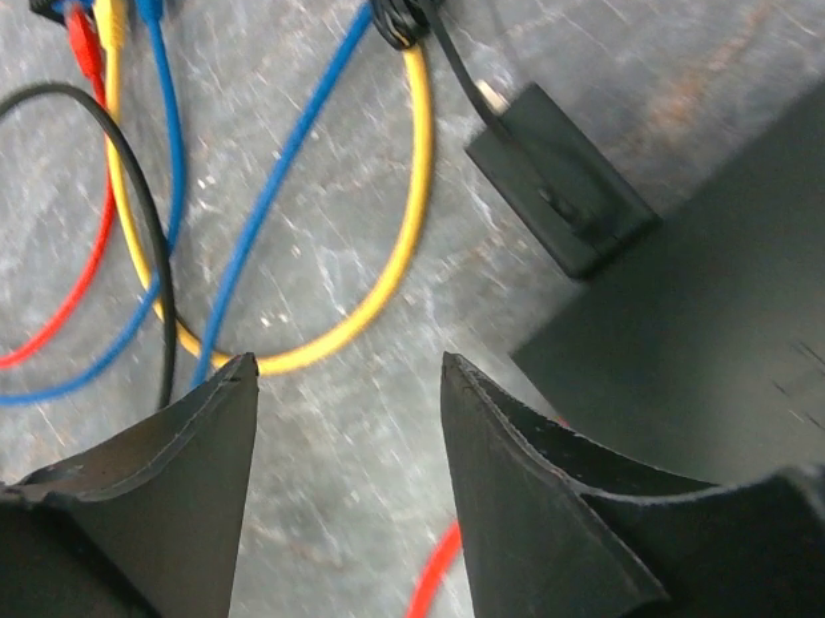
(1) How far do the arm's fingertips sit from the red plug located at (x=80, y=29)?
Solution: 25.9cm
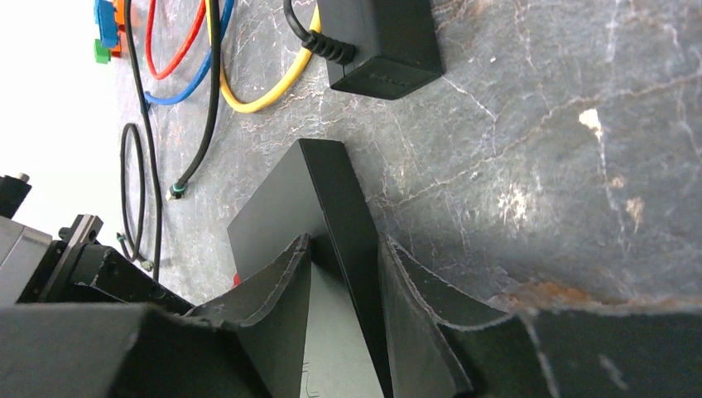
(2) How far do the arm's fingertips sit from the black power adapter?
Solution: 8.2cm
